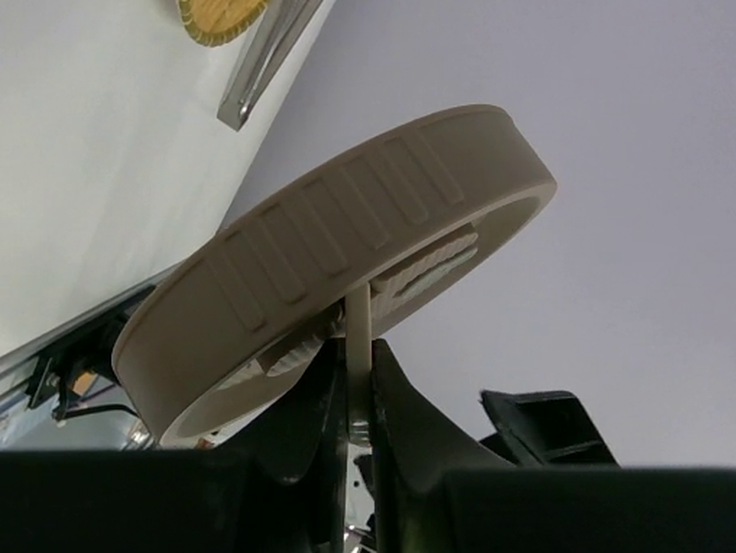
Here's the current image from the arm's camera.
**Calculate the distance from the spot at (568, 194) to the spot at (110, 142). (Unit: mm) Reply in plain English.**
~587 millimeters

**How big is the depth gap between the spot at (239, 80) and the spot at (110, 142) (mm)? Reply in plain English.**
By about 138 millimeters.

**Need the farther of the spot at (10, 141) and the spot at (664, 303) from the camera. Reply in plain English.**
The spot at (664, 303), it's more distant.

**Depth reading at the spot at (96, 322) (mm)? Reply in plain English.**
Maybe 540 millimeters.

